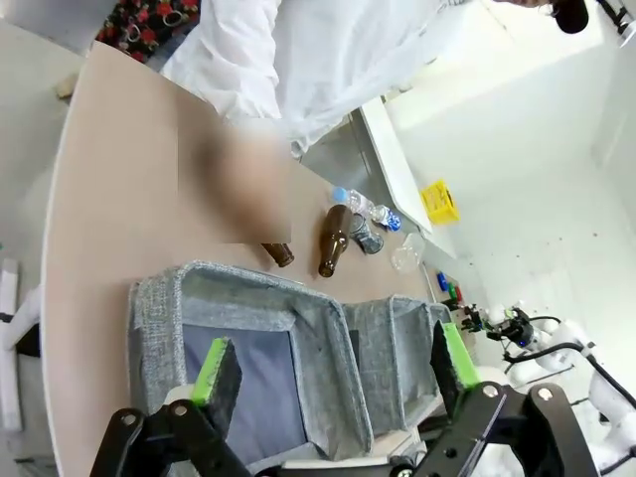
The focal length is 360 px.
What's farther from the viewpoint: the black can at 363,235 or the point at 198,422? The black can at 363,235
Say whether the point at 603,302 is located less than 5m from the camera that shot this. Yes
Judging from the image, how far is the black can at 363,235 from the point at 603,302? 3.078m
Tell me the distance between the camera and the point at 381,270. 0.913m
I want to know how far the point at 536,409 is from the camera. 0.081m
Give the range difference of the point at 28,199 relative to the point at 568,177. -1.950m
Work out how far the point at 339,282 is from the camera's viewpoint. 0.681m
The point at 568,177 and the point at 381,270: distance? 3.011m
